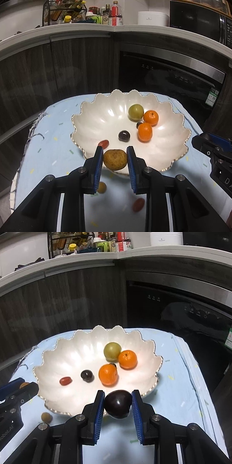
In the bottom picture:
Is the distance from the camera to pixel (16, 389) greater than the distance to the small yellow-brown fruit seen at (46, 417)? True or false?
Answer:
False.
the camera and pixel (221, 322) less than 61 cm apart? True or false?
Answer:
True.
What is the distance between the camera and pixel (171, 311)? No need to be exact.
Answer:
Approximately 46 cm.
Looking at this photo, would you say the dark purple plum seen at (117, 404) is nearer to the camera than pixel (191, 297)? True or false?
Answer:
True.
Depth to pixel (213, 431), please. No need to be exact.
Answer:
Approximately 14 cm.
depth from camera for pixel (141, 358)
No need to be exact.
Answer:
Approximately 31 cm.
